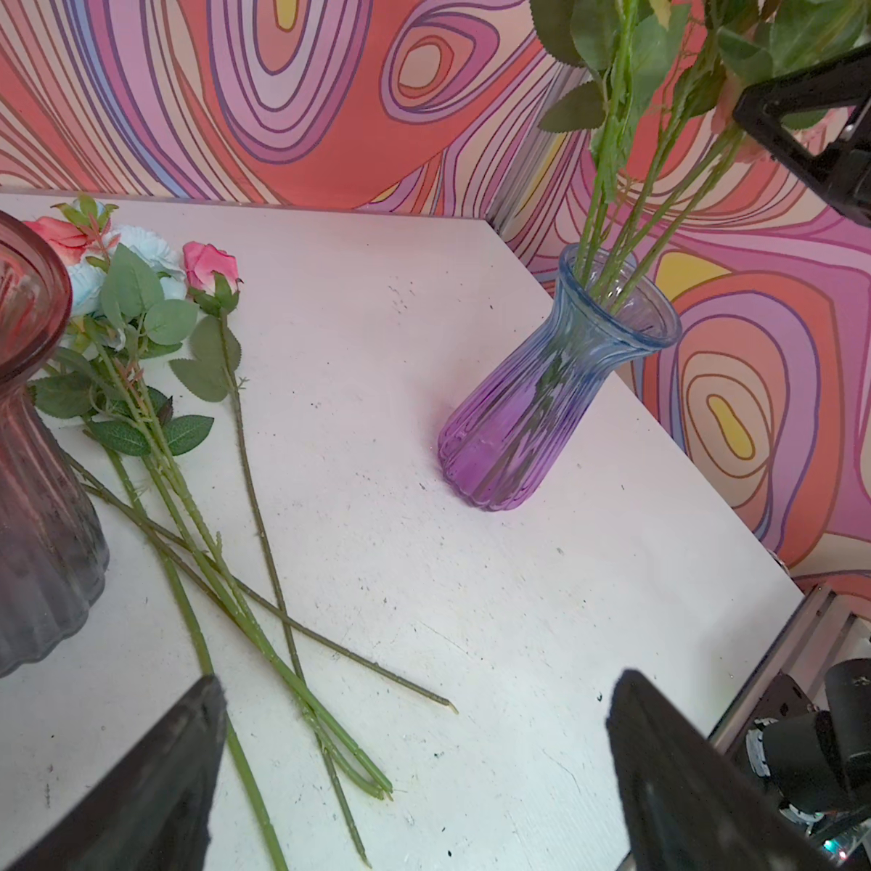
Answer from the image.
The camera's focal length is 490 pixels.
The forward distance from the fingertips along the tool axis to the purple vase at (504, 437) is 305 mm.
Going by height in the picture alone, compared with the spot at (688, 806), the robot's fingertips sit higher.
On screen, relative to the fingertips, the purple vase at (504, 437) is higher.
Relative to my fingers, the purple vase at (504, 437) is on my right.
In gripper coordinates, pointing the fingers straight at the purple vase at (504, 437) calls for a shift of 81 mm to the right and 105 mm down.
